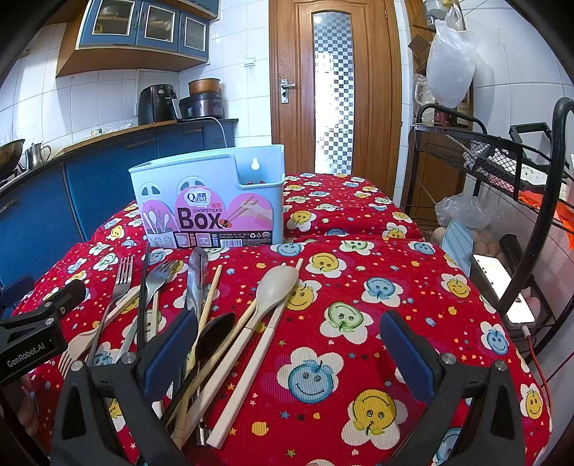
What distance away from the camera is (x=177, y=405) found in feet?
0.281

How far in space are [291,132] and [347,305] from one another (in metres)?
1.429

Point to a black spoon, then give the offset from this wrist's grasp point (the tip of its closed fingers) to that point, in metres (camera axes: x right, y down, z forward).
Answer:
(215, 335), offset (-0.045, 0.017, -0.006)

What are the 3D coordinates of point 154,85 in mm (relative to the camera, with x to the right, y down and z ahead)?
(-750, -920, 806)

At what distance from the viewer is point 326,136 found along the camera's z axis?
4.262ft

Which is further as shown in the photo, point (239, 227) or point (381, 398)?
point (239, 227)

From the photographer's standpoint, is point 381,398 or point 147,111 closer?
point 381,398

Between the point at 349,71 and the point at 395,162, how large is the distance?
0.679 m

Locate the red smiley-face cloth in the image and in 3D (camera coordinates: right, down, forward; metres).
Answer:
[359,287], at (0.062, 0.033, 0.181)

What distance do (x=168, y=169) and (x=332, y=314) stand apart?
21.4 centimetres

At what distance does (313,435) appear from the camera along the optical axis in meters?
0.082

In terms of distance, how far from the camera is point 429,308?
0.152 m

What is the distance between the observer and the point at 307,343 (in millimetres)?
135

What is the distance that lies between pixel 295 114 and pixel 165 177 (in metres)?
1.335

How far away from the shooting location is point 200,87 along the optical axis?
1.070 meters

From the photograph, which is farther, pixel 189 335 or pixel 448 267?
pixel 448 267

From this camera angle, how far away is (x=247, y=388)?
4.13 inches

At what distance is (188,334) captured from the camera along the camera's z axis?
0.296ft

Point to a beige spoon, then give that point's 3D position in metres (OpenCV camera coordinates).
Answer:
(276, 287), at (-0.008, 0.029, 0.168)

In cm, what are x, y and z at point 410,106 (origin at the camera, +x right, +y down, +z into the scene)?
(78.0, -90.9, 102.2)
